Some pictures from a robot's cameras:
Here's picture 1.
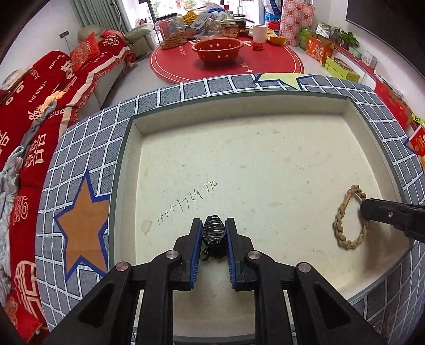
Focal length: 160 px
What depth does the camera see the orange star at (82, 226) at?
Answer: 146 millimeters
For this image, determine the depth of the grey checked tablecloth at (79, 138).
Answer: 220 millimeters
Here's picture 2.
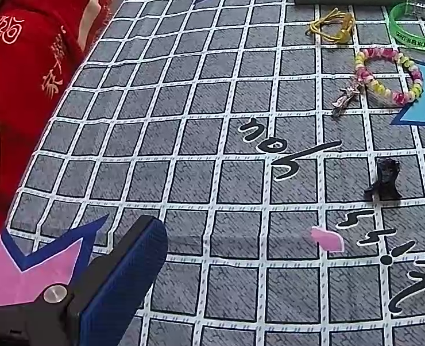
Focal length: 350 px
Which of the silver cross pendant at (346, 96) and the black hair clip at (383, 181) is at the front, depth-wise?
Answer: the black hair clip
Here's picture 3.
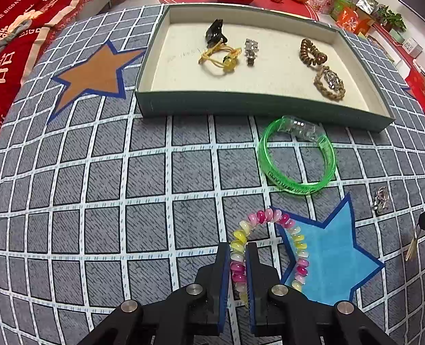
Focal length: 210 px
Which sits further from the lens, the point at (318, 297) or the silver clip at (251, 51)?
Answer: the silver clip at (251, 51)
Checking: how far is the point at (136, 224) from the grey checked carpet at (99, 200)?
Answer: 40 millimeters
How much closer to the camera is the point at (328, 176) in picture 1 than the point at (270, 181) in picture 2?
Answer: 120 millimeters
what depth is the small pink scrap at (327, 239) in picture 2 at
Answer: 220 millimeters
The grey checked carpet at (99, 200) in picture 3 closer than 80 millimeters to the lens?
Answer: nope
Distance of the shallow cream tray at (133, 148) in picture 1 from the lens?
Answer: 160 millimeters
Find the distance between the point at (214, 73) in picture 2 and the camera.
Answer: 330 millimeters
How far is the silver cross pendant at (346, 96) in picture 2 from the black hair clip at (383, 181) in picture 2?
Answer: 85 millimeters
